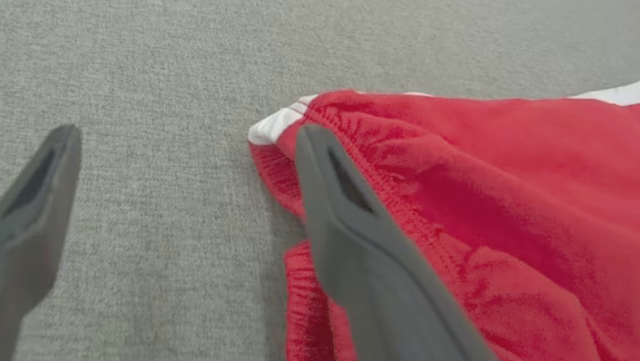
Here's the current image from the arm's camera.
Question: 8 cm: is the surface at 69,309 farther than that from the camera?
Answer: Yes

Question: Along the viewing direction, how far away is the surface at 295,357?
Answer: 15.8 cm

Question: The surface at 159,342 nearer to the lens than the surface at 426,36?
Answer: Yes

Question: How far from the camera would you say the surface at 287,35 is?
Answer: 25.4 cm

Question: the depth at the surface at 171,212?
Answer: 17.2 cm

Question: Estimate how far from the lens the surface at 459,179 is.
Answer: 18.5 cm

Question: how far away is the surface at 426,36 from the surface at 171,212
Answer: 19.4 cm

